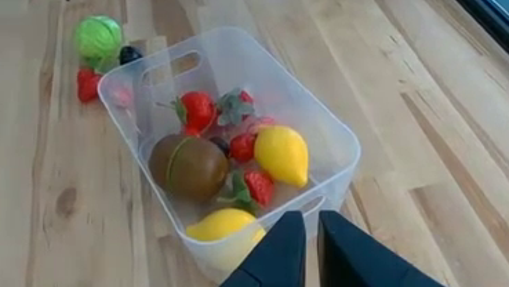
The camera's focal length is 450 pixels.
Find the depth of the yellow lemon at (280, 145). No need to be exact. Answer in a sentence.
Relative to the camera, the yellow lemon at (280, 145) sits at a depth of 33 centimeters.
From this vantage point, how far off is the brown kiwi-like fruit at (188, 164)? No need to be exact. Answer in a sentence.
The brown kiwi-like fruit at (188, 164) lies at roughly 35 centimeters from the camera.
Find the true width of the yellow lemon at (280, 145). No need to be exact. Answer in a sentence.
Side to side, the width of the yellow lemon at (280, 145) is about 4 centimeters.
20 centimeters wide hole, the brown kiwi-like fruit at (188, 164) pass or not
yes
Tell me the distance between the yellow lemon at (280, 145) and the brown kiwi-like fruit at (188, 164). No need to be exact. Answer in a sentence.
The 3D distance between the yellow lemon at (280, 145) and the brown kiwi-like fruit at (188, 164) comes to 8 centimeters.
